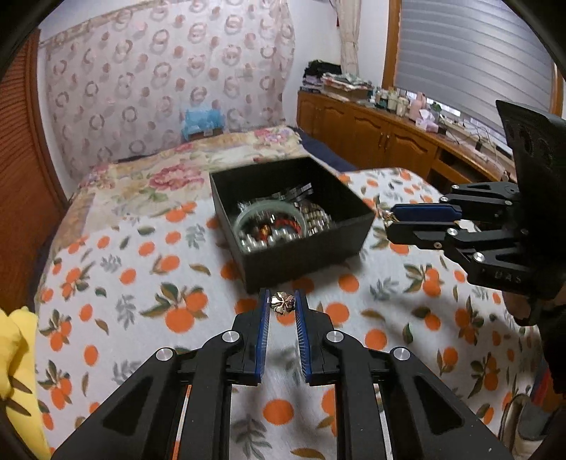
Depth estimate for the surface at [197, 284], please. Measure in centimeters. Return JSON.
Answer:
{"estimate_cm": 19}
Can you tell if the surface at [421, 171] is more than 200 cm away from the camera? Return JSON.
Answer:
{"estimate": false}
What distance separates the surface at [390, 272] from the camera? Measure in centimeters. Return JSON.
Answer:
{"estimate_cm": 21}
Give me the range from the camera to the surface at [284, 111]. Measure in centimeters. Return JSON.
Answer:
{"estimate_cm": 197}
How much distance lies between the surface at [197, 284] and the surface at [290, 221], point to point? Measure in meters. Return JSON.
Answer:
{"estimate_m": 0.11}
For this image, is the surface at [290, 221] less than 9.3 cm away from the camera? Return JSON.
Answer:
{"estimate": false}
